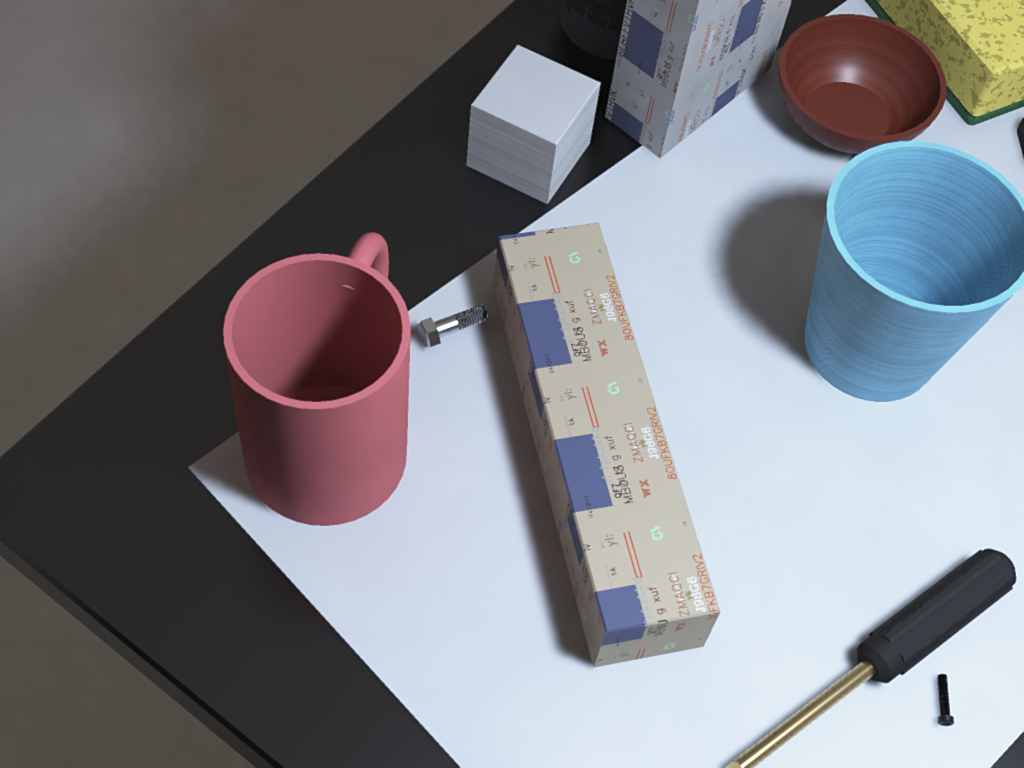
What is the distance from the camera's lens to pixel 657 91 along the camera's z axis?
27.72 inches

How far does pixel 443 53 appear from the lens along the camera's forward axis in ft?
5.953

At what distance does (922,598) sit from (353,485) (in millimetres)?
235

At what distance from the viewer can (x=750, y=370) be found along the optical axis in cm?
67.5

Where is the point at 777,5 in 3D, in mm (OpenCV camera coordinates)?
(128, -183, 720)

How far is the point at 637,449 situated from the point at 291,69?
1283 millimetres

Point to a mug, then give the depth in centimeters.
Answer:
(321, 357), 63.1 centimeters

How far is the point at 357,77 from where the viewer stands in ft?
5.853

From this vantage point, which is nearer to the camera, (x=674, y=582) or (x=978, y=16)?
(x=674, y=582)

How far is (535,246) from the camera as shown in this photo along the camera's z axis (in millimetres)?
655

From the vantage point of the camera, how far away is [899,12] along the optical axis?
77.9 centimetres

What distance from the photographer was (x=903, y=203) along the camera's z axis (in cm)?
65.6

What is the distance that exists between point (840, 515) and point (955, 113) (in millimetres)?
248

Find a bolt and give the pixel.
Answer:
(449,325)

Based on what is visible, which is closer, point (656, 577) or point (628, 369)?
point (656, 577)

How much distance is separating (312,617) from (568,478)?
11.7 cm

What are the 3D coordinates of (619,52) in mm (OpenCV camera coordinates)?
(51, -157, 707)

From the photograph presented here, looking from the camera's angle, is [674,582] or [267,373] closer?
[674,582]

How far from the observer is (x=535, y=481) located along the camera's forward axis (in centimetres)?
63.8
